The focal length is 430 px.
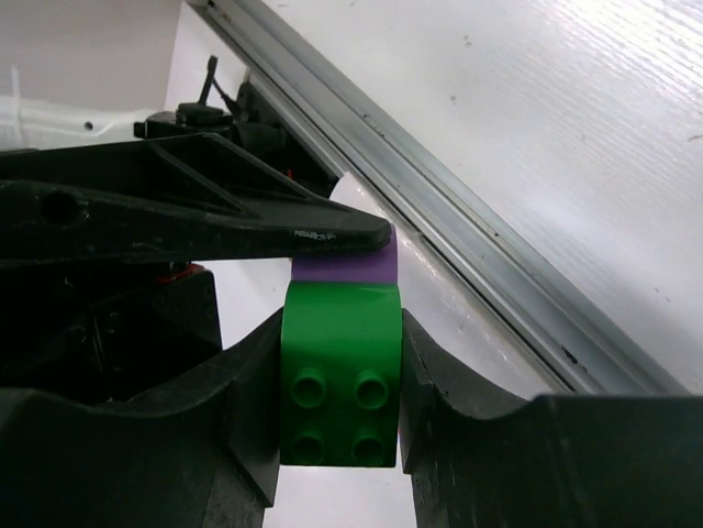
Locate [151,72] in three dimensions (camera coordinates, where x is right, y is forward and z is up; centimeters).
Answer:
(-31.1, 63.2, 27.9)

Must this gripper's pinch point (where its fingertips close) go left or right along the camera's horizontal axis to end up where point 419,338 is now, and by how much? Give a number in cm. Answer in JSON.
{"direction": "right", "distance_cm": 2.1}

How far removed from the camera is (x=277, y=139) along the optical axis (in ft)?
1.52

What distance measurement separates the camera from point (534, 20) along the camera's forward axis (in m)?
0.28

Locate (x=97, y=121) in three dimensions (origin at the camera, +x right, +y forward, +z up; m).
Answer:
(-0.227, 0.368, 0.120)

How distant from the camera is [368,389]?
111 millimetres

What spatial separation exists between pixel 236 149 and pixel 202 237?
0.155ft

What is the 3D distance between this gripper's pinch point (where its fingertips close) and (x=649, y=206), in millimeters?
211

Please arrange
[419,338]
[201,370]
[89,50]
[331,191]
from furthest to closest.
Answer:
[89,50] → [331,191] → [419,338] → [201,370]

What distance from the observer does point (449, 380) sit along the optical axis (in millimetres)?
84

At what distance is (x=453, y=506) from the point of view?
63mm

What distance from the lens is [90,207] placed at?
96mm

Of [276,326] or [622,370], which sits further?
[622,370]

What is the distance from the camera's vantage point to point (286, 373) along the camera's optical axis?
11.1 cm

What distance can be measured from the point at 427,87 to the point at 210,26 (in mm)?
365

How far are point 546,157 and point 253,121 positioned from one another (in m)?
0.35

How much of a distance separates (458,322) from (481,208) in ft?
0.31

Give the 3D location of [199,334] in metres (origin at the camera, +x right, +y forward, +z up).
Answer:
(-0.067, 0.177, -0.030)

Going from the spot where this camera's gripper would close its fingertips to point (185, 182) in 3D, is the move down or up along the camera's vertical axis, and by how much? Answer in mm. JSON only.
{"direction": "up", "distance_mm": 42}

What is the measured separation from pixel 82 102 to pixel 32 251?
0.65 m

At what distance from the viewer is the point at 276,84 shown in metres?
0.49

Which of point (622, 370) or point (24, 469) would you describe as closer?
point (24, 469)

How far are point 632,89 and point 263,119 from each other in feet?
1.24

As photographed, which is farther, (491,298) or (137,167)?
(491,298)

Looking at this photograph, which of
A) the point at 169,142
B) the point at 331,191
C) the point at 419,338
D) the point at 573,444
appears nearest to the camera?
the point at 573,444

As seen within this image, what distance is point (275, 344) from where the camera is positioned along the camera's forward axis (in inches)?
4.32

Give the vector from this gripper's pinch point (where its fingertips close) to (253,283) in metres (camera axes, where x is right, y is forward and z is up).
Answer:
(-0.140, 0.433, -0.011)
